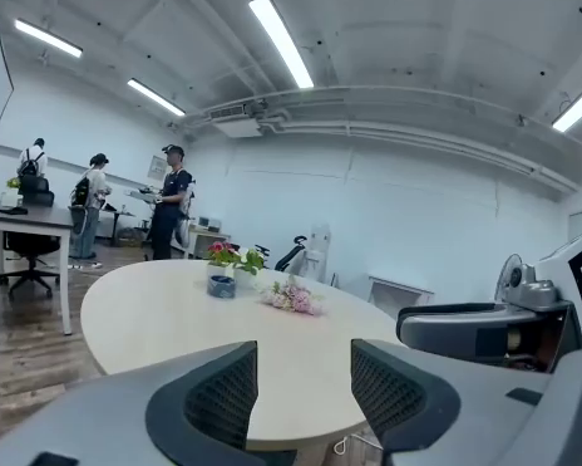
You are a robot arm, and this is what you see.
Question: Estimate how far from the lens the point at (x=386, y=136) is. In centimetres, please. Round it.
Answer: 258 centimetres

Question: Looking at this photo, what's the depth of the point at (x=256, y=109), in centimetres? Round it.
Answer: 340 centimetres

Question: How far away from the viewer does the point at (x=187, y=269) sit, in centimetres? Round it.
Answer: 73 centimetres

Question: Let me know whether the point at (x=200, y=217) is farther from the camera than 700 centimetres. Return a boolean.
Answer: false

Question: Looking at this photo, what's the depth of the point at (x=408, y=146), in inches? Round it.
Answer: 111 inches

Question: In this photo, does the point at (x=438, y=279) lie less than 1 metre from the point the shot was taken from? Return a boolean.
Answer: false

